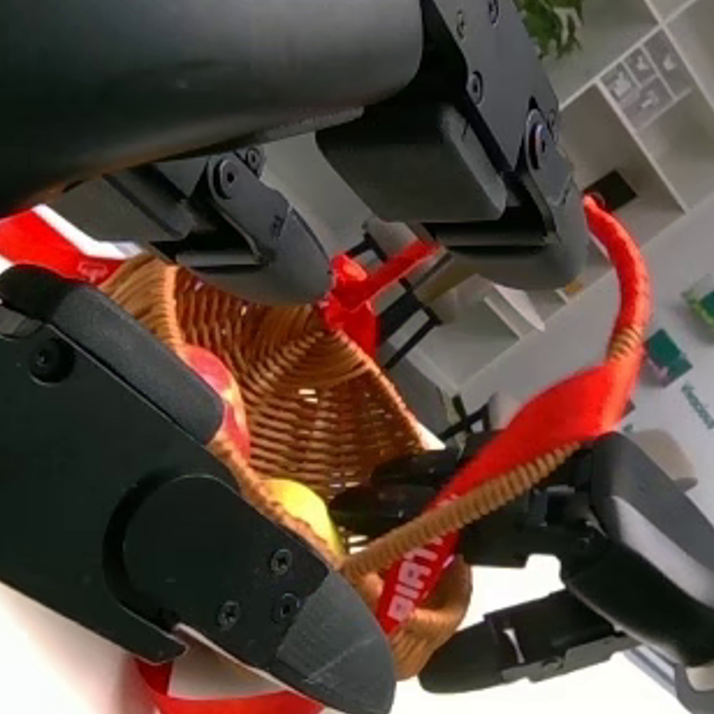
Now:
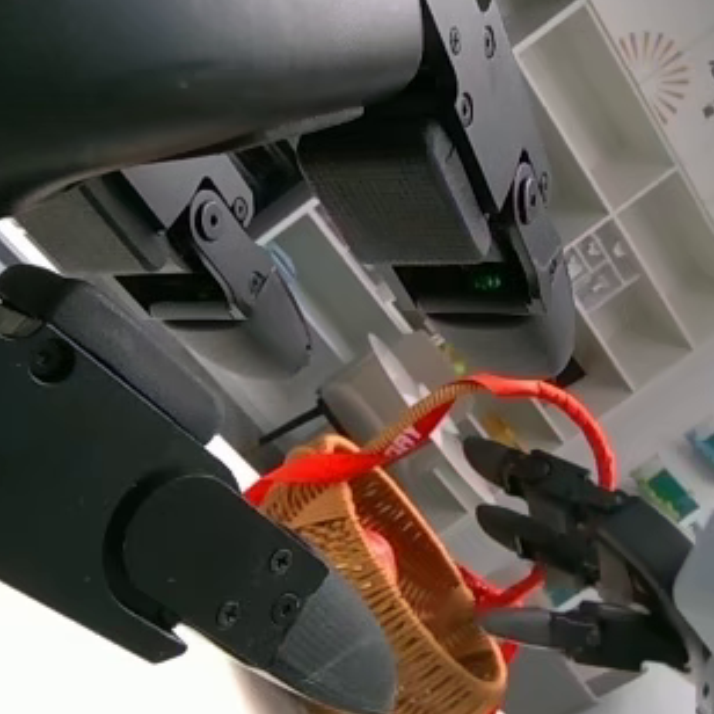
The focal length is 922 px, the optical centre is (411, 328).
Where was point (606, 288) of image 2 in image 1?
[655, 104]
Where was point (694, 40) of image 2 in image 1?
out of view
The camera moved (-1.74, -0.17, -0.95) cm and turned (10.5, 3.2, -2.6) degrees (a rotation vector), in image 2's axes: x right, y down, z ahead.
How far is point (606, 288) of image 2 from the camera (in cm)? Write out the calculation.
Match in image 1: (655, 104)
Lens distortion: small
With the camera's turn undone = (655, 104) rotated by (-10.5, -3.2, 2.6) degrees = (601, 289)
Disparity in x = 601 - 606 = -5 px, too small to triangulate
Depth ≈ 419.2 cm
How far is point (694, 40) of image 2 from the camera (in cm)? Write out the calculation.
Match in image 1: out of view, so can't triangulate
Depth ≈ 367.5 cm
